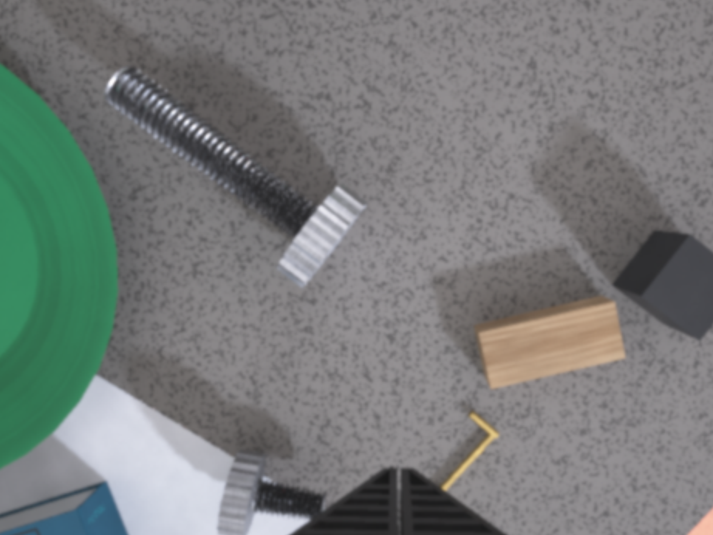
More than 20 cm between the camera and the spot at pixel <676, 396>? yes
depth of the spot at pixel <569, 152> 27.0 cm
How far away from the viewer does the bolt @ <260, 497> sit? 27.4 cm
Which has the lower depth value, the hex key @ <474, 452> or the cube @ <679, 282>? the cube
